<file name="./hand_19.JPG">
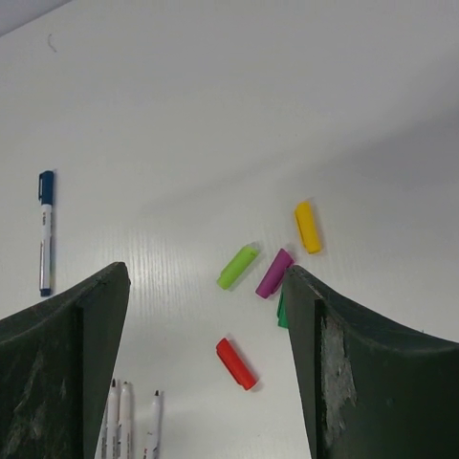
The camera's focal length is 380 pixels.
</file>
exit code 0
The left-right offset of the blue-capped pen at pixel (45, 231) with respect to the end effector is 183 millimeters left.
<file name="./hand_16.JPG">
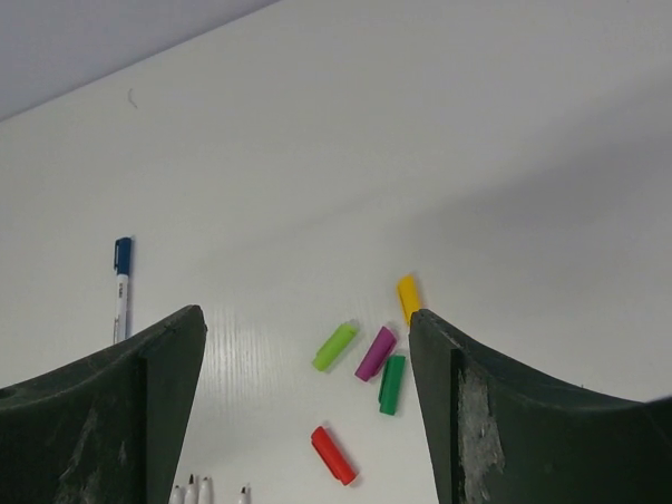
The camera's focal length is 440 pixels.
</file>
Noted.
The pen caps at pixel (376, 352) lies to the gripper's right.
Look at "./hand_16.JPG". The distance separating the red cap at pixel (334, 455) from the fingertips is 195 millimeters.
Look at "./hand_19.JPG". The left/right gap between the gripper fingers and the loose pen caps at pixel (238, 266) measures 18 millimeters right.
